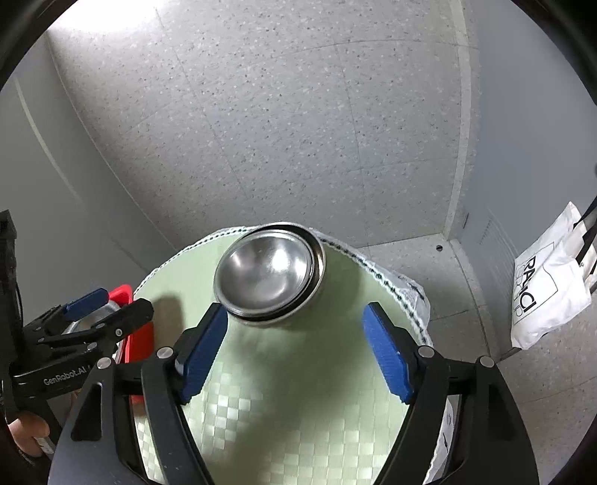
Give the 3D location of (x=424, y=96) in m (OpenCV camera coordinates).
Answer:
(0.566, -0.656, 0.730)

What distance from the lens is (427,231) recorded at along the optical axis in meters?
1.38

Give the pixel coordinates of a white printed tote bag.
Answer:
(549,283)

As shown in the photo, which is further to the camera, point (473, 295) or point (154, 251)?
point (154, 251)

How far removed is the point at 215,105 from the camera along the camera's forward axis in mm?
802

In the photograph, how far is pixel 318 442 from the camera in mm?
181

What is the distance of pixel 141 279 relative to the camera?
1196 millimetres

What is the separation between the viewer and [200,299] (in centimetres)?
35.3

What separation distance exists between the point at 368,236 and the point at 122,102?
1.61 metres

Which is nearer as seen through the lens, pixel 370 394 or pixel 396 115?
pixel 370 394

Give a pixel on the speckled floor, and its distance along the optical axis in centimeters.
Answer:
(298,111), 84.3 centimeters

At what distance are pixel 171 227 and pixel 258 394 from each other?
140.2cm

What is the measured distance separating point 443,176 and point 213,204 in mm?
1309

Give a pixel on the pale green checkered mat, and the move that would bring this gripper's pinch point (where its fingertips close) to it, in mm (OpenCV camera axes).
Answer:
(283, 417), offset (-15, 159, 80)

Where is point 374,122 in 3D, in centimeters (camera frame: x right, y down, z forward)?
(34.9, -54.3, 86.4)

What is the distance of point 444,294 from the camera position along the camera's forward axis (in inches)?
43.39

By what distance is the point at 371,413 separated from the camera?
0.615ft

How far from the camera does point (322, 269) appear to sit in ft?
0.85

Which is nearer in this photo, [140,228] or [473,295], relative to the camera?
[473,295]

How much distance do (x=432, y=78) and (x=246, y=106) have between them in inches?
32.38
